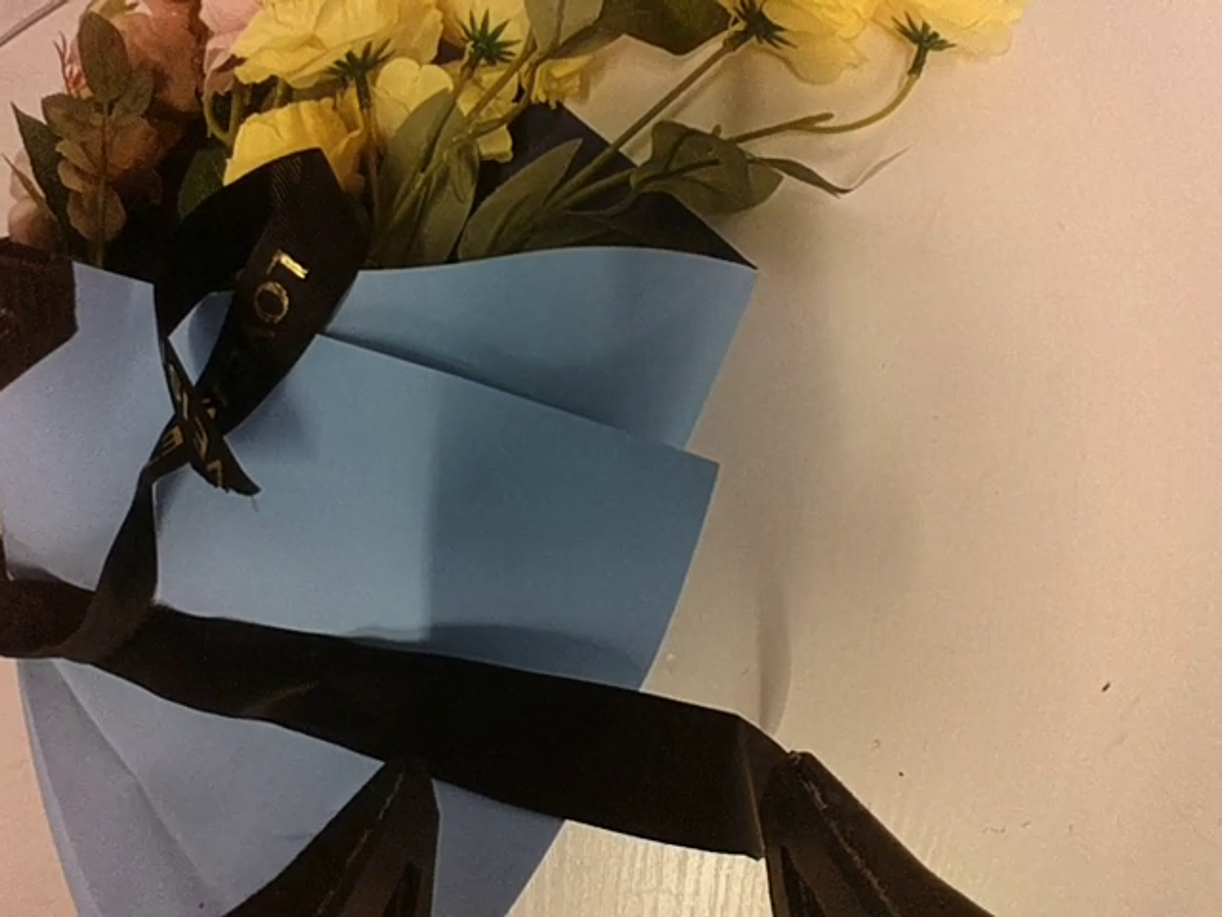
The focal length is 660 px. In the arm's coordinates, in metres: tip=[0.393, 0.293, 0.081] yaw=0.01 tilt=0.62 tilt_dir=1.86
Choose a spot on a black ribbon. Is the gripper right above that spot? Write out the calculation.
Black ribbon: at (497, 736)
Spot straight below the gripper: (623, 765)
Offset right in the image ~ -0.024 m
Offset up in the image ~ 0.003 m
Image right, in the arm's axes = (cos(yaw), sin(yaw)) = (cos(0.01), sin(0.01)) = (1.000, 0.010)
Image up, in the arm's axes = (-sin(yaw), cos(yaw)) = (-0.010, 1.000)
Move = offset right * image right + offset up * image up = -0.024 * (1.000, 0.010) + 0.003 * (-0.010, 1.000) = (-0.024, 0.003) m
Goal = tip + move = (0.393, 0.293) + (-0.024, 0.003) = (0.369, 0.296) m
Length of the move = sqrt((-0.024)**2 + 0.003**2) = 0.024 m
Lined up (within 0.02 m)? 0.024 >= 0.02, so no
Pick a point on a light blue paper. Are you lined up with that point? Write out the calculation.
Light blue paper: at (478, 478)
Spot straight below the gripper: (623, 765)
Offset right in the image ~ -0.028 m
Offset up in the image ~ 0.051 m
Image right, in the arm's axes = (cos(yaw), sin(yaw)) = (cos(0.01), sin(0.01)) = (1.000, 0.010)
Image up, in the arm's axes = (-sin(yaw), cos(yaw)) = (-0.010, 1.000)
Move = offset right * image right + offset up * image up = -0.028 * (1.000, 0.010) + 0.051 * (-0.010, 1.000) = (-0.029, 0.051) m
Goal = tip + move = (0.393, 0.293) + (-0.029, 0.051) = (0.364, 0.344) m
Length of the move = sqrt((-0.029)**2 + 0.051**2) = 0.059 m
Lined up (within 0.02 m)? 0.059 >= 0.02, so no
